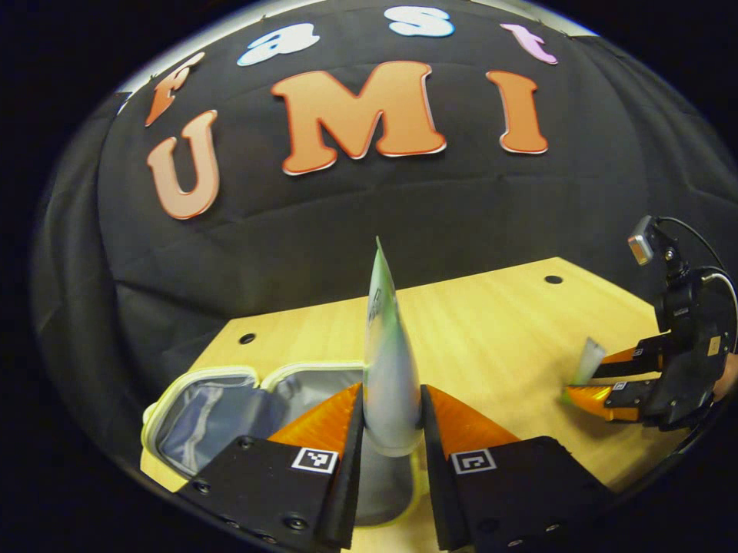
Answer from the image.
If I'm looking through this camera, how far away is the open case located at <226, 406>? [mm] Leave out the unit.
331
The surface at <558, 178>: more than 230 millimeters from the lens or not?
Yes
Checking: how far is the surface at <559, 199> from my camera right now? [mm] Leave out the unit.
547
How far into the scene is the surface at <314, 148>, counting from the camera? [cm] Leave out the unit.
49.5
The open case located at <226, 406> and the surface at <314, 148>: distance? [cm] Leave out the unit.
63.5
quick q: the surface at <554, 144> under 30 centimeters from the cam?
No
